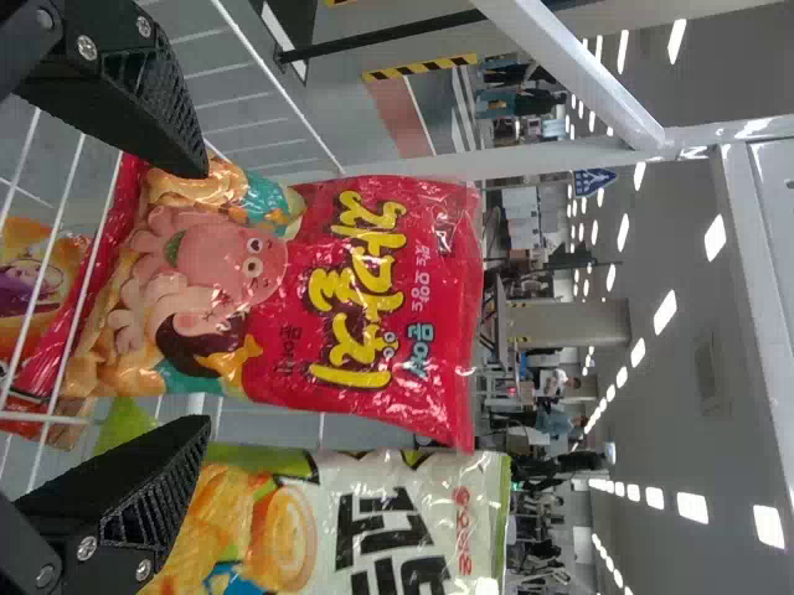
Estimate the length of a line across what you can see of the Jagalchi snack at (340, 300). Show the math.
Actual size: about 21.6 cm
Edge pixels: (102, 269), (475, 318)
Size in pixels = sqrt((475 - 102)^2 + (318 - 269)^2) = 376 px
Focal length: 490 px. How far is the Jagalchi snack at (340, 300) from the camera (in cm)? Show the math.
Distance from the camera = focal length * actual size / size in pixels = 490 * 21.6 / 376 = 28.1 cm
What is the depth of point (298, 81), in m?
2.442
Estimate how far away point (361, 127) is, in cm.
322.8
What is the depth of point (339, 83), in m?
2.939
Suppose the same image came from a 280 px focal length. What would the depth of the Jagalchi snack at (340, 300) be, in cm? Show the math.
Distance from the camera = focal length * actual size / size in pixels = 280 * 21.6 / 376 = 16.1 cm
